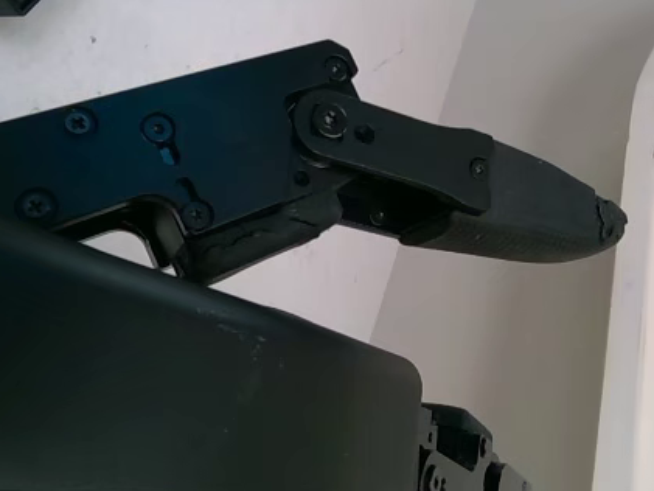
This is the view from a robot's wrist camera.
What's the camera's distance to the spot at x=460, y=309? Tell me briefly. Its depth is about 0.903 metres.
From the camera, how far is the spot at x=504, y=115? Tell me briefly. It's 1.047 metres away.
Depth of the spot at x=626, y=294 minus depth of the spot at x=327, y=19? Tell me briefly. It's 0.139 metres deeper.
Which object, the spot at x=446, y=83 or the spot at x=302, y=41, has more distance to the camera? Tell me briefly. the spot at x=446, y=83
how far is the spot at x=626, y=294 from the spot at x=327, y=19 in real life
Tell me briefly. Roughly 0.425 metres in a straight line.
Taking depth into account, what's the distance between the spot at x=302, y=41 and the spot at x=504, y=115? Tell me briefly. Approximately 0.671 metres.
distance from the spot at x=460, y=309 to the spot at x=446, y=83? Tell me briefly. It comes to 0.332 metres.
Let me know the depth of the spot at x=547, y=474. Tell me briefly. Its depth is about 0.752 metres.
